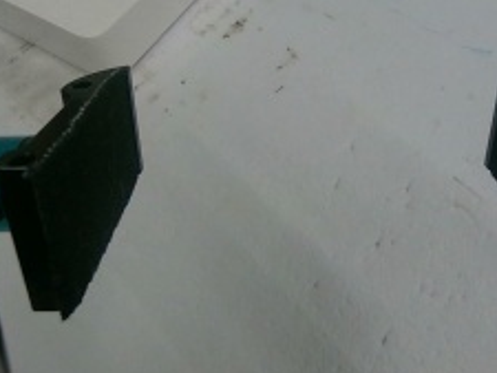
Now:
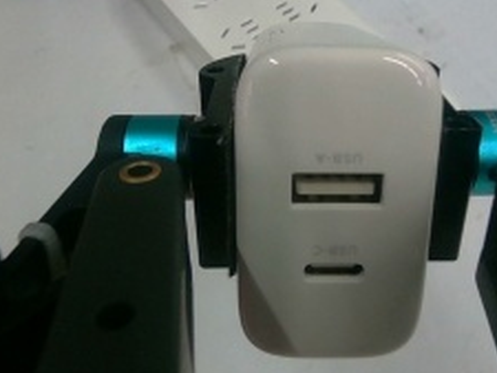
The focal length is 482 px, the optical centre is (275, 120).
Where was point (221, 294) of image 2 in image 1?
hidden
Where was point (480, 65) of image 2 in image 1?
out of view
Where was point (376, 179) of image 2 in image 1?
moved
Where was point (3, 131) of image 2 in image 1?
out of view
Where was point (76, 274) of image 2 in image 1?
on the gripper
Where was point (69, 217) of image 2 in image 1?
on the gripper
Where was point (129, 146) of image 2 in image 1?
on the gripper
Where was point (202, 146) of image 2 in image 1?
on the gripper
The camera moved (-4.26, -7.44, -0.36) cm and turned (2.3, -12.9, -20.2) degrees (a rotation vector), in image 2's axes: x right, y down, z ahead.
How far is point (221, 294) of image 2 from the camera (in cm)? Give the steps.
Match in image 1: hidden, so can't triangulate
Depth ≈ 21.8 cm
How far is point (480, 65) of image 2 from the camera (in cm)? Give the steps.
Match in image 1: out of view, so can't triangulate
Depth ≈ 29.7 cm
